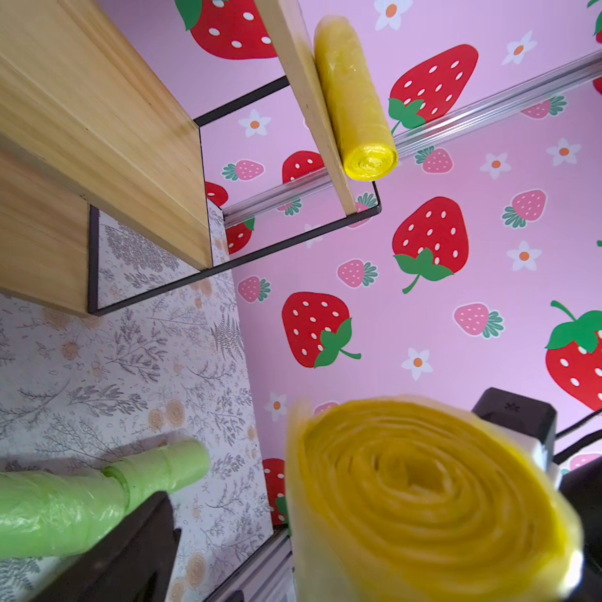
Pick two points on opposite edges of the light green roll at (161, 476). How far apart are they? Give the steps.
Physical size ≈ 5.0 cm
Edge pixels: (150, 450), (168, 491)
Size in pixels = √((168 − 150)² + (491 − 450)²) = 45 px
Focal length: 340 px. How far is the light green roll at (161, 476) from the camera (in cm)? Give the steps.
Depth = focal length × physical size / size in pixels = 340 × 5.0 / 45 = 37.8 cm
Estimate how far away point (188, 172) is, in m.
0.377
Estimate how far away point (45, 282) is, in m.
0.356
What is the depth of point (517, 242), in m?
0.680
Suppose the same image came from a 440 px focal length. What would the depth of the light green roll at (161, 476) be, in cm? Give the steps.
Depth = focal length × physical size / size in pixels = 440 × 5.0 / 45 = 48.9 cm
